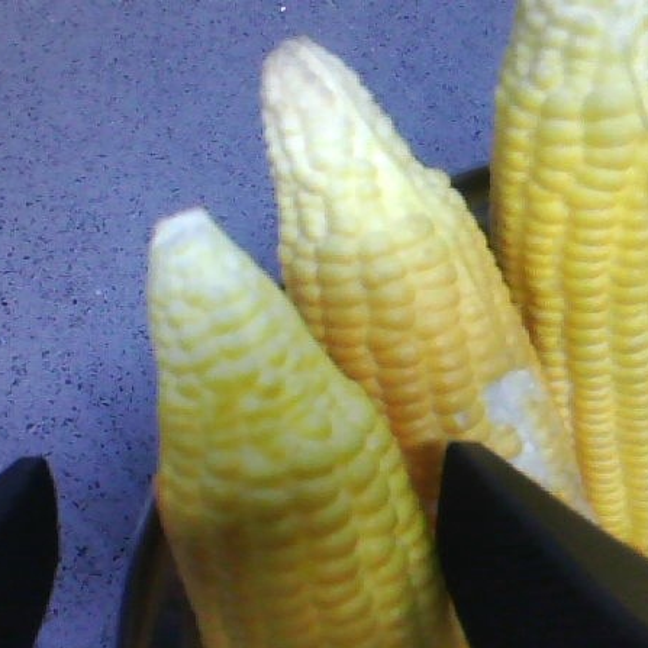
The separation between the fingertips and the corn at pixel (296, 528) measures 2.3 centimetres.
